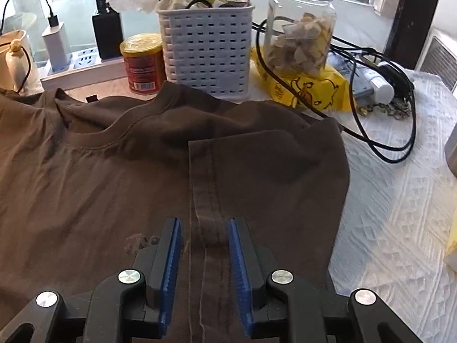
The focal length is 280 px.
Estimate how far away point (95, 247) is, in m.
0.200
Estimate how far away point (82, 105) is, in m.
0.287
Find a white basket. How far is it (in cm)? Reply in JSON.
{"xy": [206, 42], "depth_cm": 26.6}
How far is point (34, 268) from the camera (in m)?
0.182
